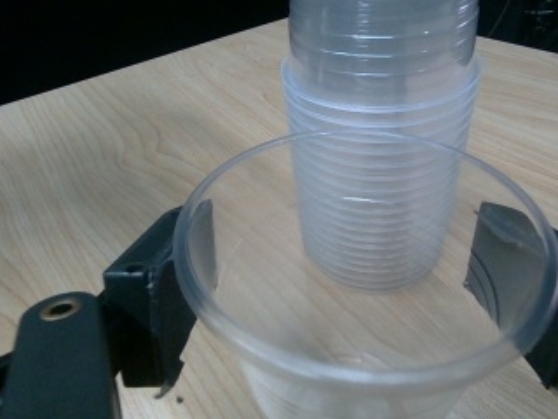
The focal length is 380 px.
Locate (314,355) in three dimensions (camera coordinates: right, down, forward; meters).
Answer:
(0.015, 0.058, 0.151)

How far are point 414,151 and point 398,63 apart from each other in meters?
0.029

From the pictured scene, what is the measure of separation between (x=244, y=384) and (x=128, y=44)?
0.571 metres

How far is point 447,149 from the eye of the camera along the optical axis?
0.392 feet

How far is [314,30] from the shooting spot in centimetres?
11.4

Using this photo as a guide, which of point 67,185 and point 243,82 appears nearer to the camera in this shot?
point 67,185

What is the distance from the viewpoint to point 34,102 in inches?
15.11

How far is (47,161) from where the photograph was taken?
293 millimetres

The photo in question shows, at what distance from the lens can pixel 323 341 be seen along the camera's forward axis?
0.511 feet

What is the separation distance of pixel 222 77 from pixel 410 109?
30.4 cm

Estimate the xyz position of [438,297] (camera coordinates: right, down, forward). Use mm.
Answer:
(71, 39, 164)

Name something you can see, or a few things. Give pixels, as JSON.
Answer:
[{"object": "single clear plastic cup", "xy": [368, 372]}]

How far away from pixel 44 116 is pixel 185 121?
14.0cm

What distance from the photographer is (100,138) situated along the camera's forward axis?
311mm

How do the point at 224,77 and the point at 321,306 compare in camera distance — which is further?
the point at 224,77

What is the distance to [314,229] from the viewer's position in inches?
6.37

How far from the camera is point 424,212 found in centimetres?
14.0

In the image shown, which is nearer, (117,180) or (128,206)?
(128,206)
